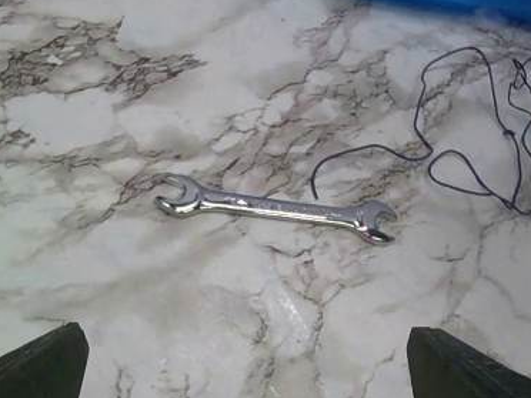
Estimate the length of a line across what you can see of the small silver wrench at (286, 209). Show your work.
Physical span ≈ 12.1 cm
Edges: (182, 195), (376, 222)
Span in pixels = √((376 - 182)² + (222 - 195)²) = 196 px
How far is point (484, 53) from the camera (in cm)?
46.9
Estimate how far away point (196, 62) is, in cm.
35.6
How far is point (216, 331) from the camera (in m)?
0.29
